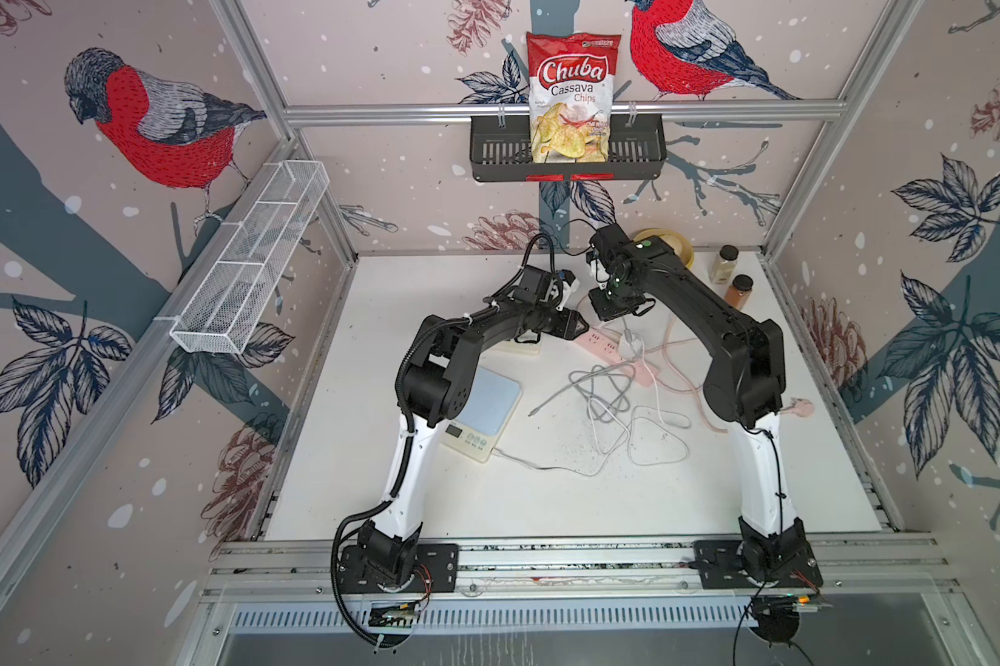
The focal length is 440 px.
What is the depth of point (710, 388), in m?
0.604
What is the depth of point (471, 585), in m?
0.731
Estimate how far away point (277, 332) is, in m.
0.956
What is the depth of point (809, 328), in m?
1.114
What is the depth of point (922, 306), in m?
0.786
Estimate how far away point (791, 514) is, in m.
0.647
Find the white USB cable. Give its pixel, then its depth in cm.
(600, 472), 85.3 cm
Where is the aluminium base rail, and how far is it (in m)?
(895, 564), 0.760 m
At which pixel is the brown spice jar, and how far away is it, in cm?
(738, 294), 103.5 cm
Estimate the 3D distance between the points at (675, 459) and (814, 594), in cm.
28.4
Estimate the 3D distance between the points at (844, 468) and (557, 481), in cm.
56.2
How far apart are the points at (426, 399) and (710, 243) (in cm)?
95.4
